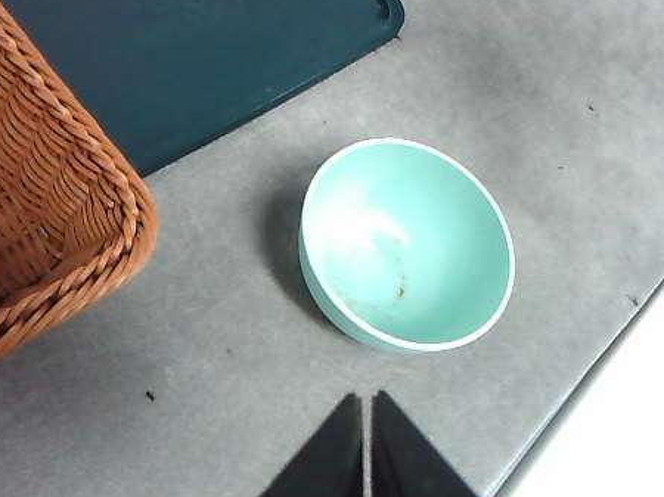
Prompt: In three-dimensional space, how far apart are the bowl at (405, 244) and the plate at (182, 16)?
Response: 19.6 centimetres

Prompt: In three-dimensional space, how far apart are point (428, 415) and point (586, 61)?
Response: 33.8 centimetres

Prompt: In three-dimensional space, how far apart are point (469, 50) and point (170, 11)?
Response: 21.8 centimetres

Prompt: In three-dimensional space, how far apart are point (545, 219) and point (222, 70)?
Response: 23.5 centimetres

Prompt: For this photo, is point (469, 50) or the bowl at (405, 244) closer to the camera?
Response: The bowl at (405, 244)

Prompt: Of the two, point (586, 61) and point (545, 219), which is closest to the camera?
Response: Point (545, 219)

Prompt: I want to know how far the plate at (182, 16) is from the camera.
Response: 42.0 centimetres

